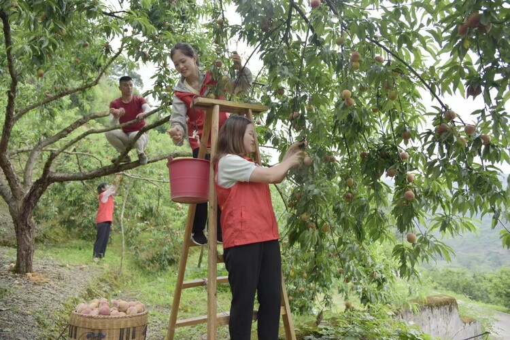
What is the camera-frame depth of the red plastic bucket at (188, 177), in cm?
222.1
